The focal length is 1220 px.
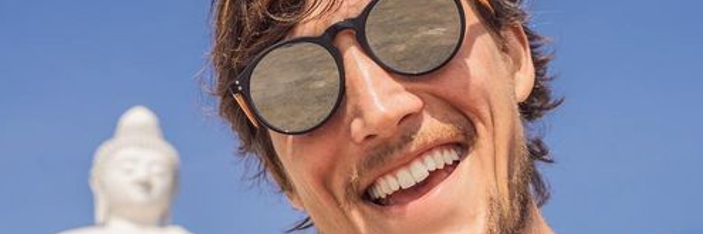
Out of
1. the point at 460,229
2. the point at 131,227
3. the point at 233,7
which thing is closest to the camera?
the point at 460,229

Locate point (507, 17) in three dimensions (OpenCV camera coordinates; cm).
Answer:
(25, -16, 202)

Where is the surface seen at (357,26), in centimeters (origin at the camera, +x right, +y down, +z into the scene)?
(1, -13, 175)

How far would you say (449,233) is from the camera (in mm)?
1722

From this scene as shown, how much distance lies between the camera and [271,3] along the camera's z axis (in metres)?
1.94

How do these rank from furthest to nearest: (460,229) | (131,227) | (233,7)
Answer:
(131,227) → (233,7) → (460,229)

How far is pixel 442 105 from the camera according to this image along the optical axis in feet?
5.76

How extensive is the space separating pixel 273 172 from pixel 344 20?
507mm

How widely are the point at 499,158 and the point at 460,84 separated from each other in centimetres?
12

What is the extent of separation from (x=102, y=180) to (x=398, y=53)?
16.5 meters

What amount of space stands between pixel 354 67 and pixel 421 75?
102 mm

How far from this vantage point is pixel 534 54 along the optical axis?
243 centimetres

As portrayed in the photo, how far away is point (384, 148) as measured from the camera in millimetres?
1743

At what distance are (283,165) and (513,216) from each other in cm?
45

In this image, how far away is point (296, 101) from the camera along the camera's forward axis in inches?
69.5

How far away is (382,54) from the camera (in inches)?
68.2

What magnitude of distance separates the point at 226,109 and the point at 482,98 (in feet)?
1.89

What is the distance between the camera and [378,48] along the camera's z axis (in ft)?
5.69

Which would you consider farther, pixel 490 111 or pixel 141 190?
pixel 141 190

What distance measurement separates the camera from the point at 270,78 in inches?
71.2

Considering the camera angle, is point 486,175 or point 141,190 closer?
point 486,175

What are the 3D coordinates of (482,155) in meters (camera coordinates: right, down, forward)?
(0.19, 0.06, 1.76)
